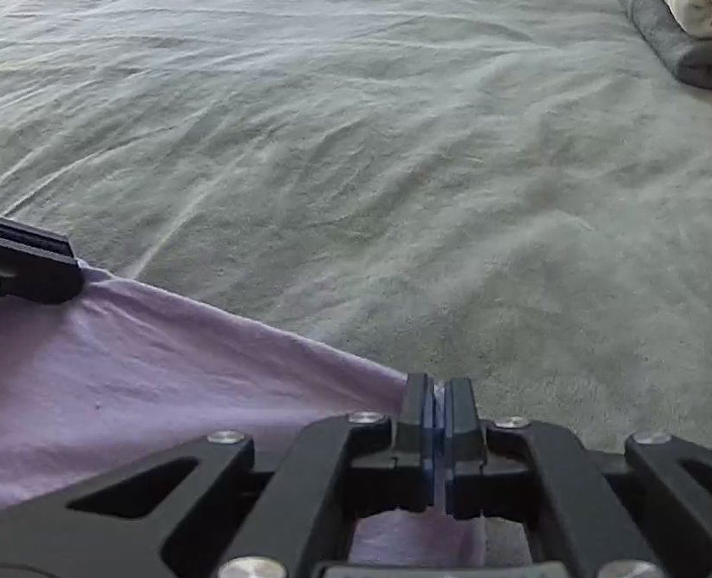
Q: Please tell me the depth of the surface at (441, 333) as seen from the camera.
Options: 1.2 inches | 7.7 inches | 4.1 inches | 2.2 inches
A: 7.7 inches
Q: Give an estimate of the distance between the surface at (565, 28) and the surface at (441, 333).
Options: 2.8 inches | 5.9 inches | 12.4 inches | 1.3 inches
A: 12.4 inches
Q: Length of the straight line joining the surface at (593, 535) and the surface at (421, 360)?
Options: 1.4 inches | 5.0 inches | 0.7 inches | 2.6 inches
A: 5.0 inches
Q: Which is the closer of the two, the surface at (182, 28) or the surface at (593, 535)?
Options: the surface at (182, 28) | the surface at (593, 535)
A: the surface at (593, 535)
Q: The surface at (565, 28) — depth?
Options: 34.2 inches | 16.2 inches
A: 16.2 inches
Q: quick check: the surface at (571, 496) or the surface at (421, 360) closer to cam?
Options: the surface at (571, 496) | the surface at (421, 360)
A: the surface at (571, 496)
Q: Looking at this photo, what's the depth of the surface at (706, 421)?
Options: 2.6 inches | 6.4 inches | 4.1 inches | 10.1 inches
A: 6.4 inches
